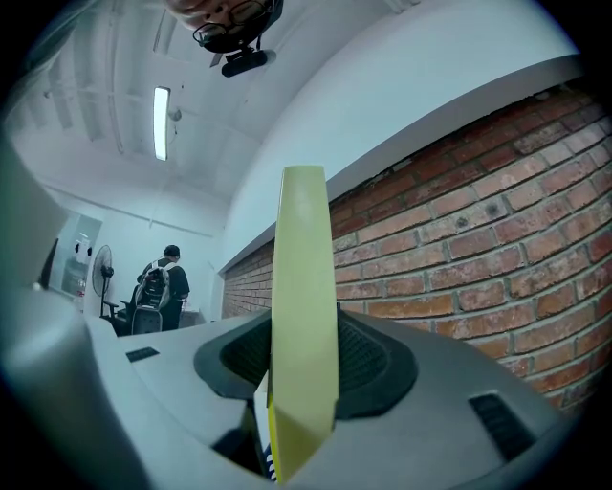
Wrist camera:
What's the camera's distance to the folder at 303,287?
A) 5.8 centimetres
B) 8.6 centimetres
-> B)
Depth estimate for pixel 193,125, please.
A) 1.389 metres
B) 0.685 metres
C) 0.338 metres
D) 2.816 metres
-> A)
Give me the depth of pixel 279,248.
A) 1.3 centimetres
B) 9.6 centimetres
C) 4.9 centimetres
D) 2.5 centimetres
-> B)
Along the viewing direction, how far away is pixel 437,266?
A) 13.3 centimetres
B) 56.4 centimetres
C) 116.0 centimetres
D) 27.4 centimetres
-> D)
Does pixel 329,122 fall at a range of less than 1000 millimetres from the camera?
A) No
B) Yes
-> B)
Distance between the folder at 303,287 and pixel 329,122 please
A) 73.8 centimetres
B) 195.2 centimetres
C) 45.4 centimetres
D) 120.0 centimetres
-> A)
